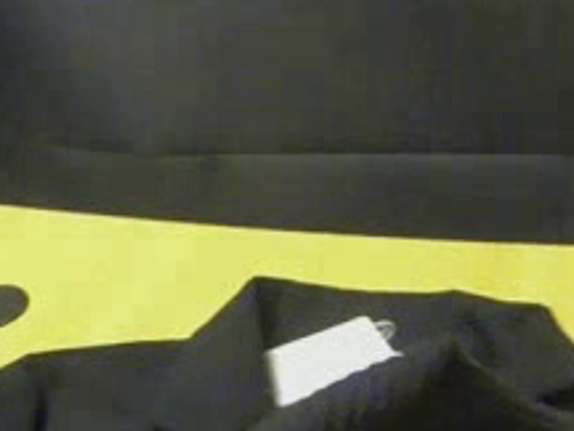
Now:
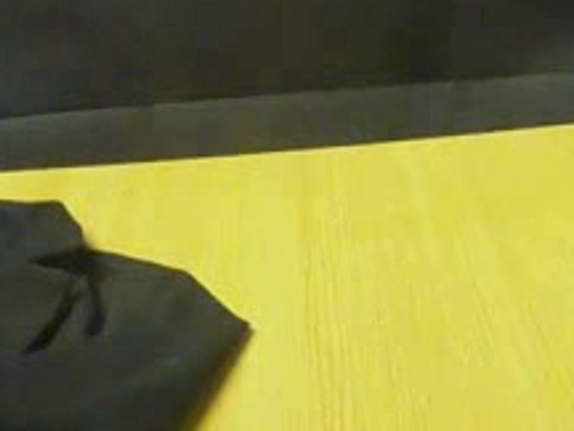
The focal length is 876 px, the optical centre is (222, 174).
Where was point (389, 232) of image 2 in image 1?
out of view
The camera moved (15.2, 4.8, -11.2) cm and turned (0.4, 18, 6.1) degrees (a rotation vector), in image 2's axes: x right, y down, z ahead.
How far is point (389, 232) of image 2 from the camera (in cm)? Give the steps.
Match in image 1: out of view, so can't triangulate
Depth by eye ≈ 53.6 cm
